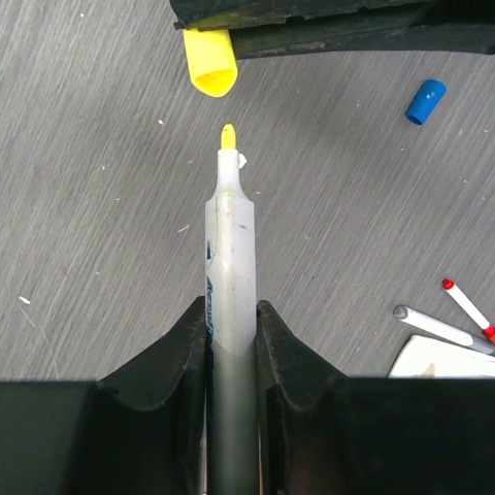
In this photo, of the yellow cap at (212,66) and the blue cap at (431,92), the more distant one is the blue cap.
